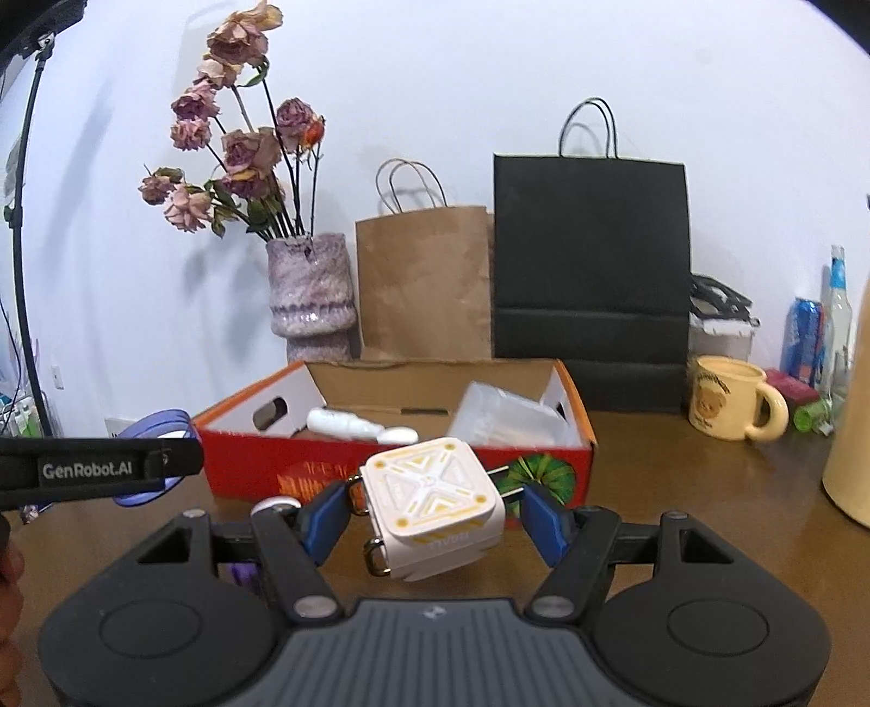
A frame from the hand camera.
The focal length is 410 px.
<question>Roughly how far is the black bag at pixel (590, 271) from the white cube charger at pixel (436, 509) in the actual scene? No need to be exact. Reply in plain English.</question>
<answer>Just about 17 inches.</answer>
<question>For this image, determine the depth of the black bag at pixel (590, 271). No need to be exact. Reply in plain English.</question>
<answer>The camera is 18 inches from the black bag at pixel (590, 271).</answer>
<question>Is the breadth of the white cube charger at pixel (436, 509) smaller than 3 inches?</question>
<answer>yes</answer>
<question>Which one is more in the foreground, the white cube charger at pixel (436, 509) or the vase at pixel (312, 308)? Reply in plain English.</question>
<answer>The white cube charger, by the look of it.</answer>
